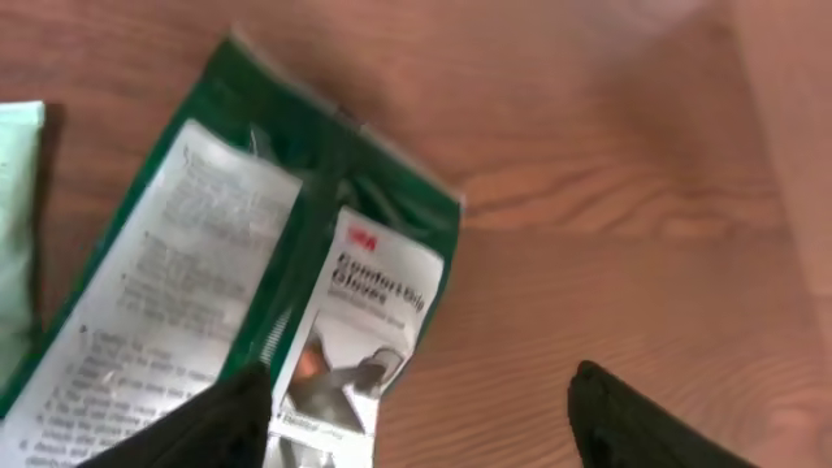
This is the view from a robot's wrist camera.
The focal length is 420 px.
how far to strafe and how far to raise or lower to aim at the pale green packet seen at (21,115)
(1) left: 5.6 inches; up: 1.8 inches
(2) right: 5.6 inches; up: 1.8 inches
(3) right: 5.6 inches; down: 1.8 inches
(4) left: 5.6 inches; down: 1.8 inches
1

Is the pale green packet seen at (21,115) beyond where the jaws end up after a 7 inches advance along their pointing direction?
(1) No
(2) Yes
1

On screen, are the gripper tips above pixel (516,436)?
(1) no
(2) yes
2

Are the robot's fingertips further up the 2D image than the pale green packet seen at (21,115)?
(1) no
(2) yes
1

